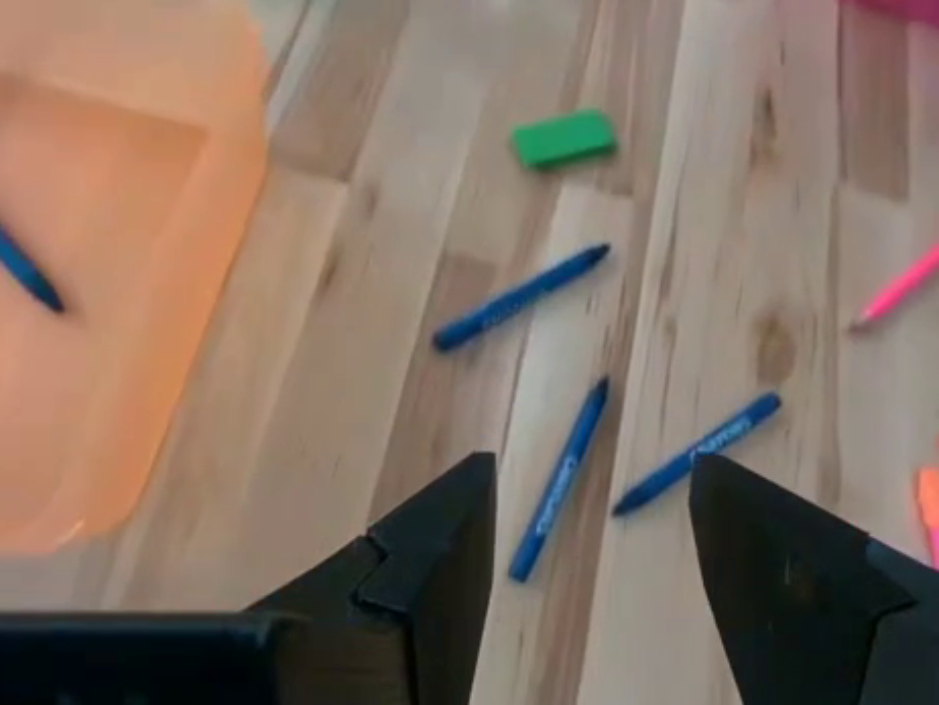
Operator: Which vertical line of a 3x3 composition grid lies closer to the blue crayon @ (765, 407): left or right?
(A) right (B) left
Robot: (A)
Operator: If a crop mistakenly cut the part of the orange bin @ (82, 100) out of the photo, which half was kept, left or right?
(A) left (B) right
Robot: (B)
Operator: Holding the blue crayon still, which way must the gripper be shifted, right or left as the camera sees it, to end up at the blue crayon?
(A) right (B) left
Robot: (A)
Operator: In a per-half count of items, which half's total, right or left, does the orange bin @ (82, 100) not add to?
(A) left (B) right
Robot: (B)
